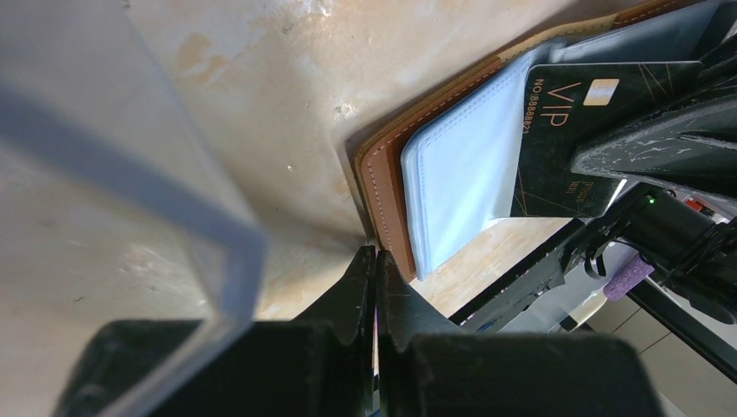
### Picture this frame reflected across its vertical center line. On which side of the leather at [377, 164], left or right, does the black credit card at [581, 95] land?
Left

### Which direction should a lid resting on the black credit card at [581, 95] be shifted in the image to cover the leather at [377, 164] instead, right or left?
Left

